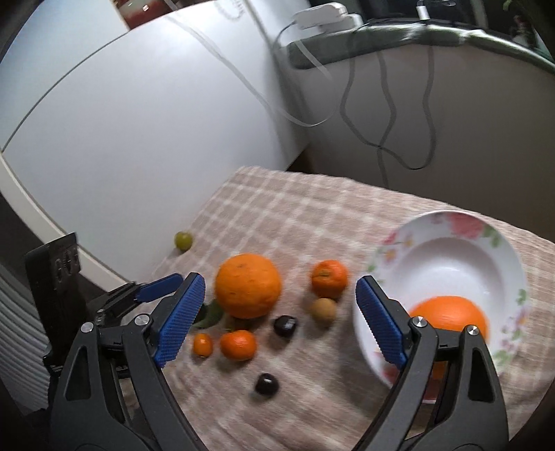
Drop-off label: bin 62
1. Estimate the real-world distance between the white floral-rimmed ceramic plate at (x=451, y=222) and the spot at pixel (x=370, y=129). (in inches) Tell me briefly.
Somewhere around 14.7 inches.
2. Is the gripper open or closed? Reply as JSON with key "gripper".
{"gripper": "open"}
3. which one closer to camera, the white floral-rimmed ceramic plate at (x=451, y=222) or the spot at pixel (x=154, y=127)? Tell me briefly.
Should be the white floral-rimmed ceramic plate at (x=451, y=222).
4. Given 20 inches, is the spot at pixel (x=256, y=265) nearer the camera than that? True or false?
True.
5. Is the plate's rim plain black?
No, the plate is white with a colourful patterned rim.
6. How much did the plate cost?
Can't tell from the photo.
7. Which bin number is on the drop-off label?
Bin 62
